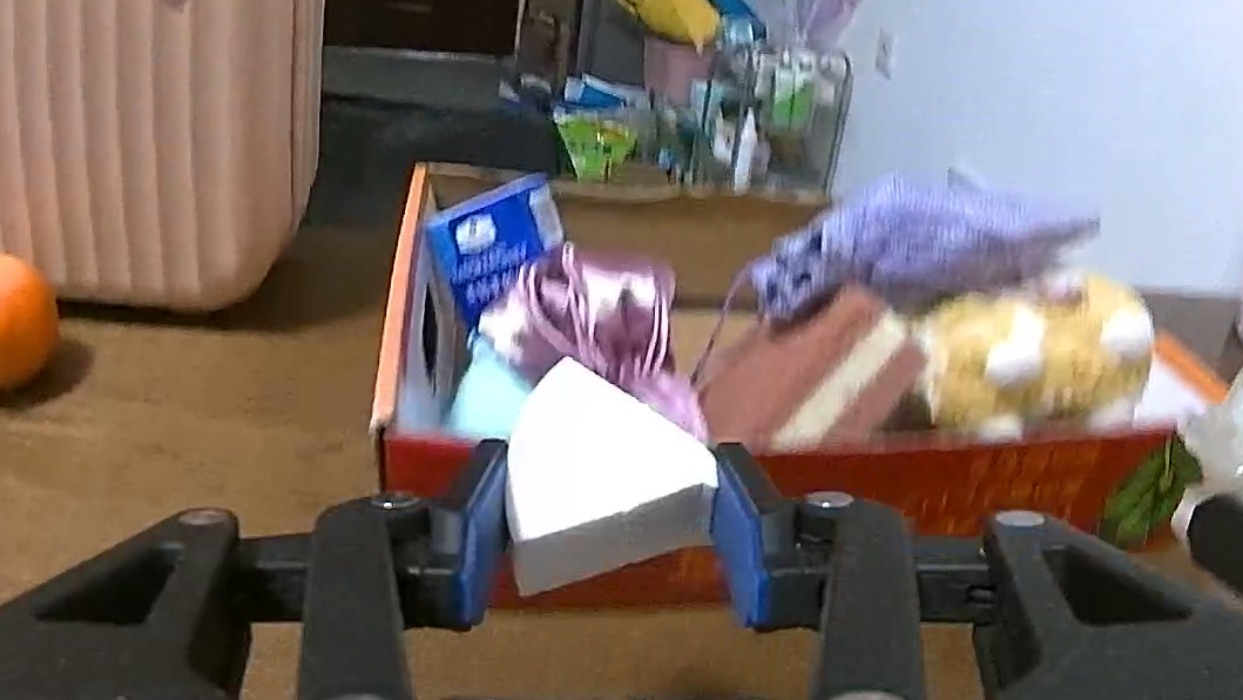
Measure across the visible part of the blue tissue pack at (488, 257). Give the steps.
True size: about 5.7 cm
Edge pixels: (444, 278), (561, 225)
Size in pixels = sqrt((561 - 444)^2 + (278 - 225)^2) = 128 px
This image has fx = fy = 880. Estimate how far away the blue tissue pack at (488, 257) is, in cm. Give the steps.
Depth = focal length * true size / size in pixels = 880 * 5.7 / 128 = 39.2 cm
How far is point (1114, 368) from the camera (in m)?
0.28
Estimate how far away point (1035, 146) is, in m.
1.26
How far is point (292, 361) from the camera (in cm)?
38.1
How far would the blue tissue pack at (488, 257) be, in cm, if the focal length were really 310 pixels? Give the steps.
Depth = focal length * true size / size in pixels = 310 * 5.7 / 128 = 13.8 cm
